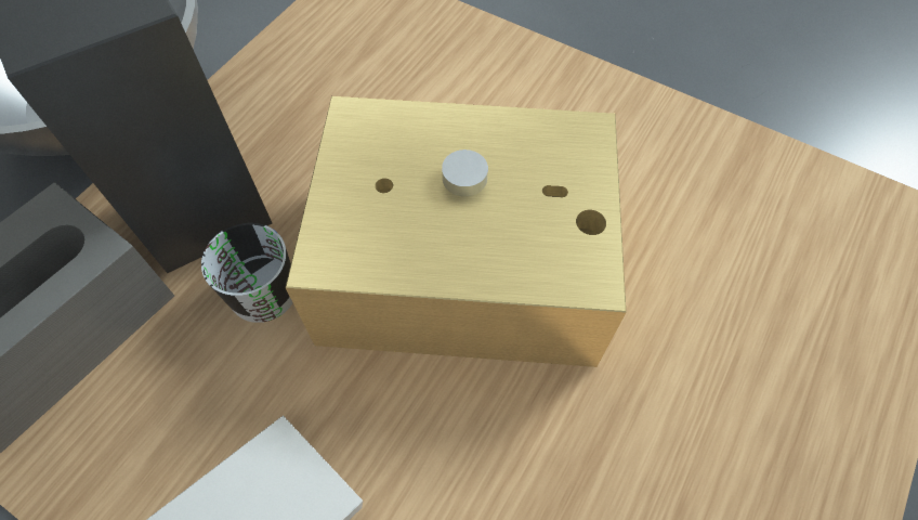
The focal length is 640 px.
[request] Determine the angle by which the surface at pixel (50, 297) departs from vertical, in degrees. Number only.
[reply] 90
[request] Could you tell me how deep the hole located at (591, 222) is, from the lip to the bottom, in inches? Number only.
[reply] 0.6
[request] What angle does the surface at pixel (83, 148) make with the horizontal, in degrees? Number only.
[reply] 90
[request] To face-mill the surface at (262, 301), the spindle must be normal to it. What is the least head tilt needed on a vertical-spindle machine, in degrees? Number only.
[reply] 86
